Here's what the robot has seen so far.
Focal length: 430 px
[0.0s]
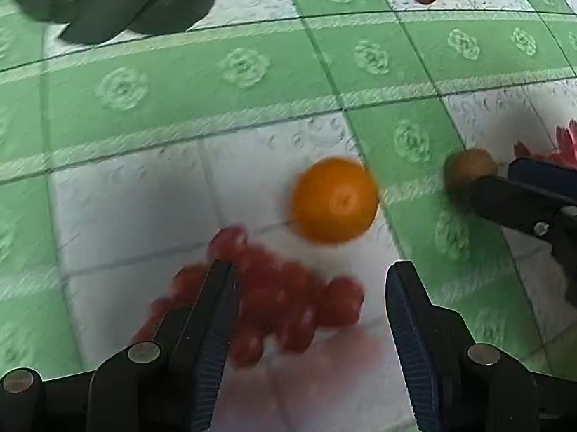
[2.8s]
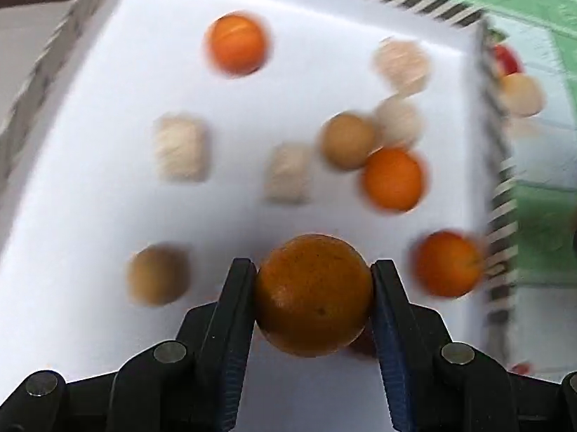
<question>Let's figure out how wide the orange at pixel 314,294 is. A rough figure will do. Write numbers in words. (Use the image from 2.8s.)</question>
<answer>One inch.</answer>
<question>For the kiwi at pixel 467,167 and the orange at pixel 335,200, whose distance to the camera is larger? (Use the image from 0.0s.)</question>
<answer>The kiwi.</answer>
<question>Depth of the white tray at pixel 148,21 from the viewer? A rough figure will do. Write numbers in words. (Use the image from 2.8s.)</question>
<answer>Nine inches.</answer>
